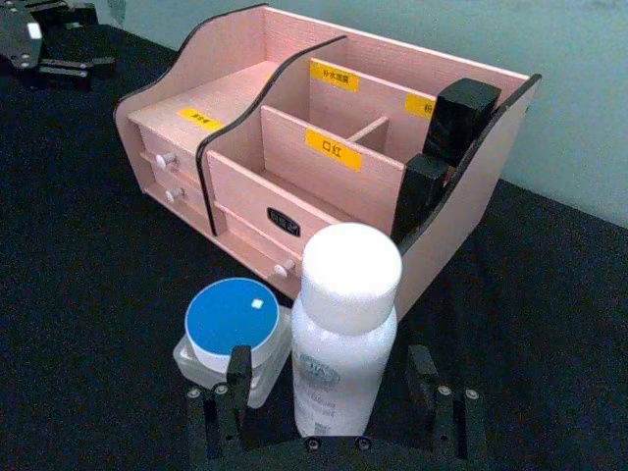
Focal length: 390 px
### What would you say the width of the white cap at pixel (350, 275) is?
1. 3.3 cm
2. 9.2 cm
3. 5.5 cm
1. 3.3 cm

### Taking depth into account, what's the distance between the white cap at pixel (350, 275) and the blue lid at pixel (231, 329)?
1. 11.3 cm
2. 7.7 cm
1. 11.3 cm

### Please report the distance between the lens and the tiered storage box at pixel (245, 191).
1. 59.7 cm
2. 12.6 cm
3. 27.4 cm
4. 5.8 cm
3. 27.4 cm

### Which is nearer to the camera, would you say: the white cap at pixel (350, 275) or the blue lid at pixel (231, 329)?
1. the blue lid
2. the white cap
2. the white cap

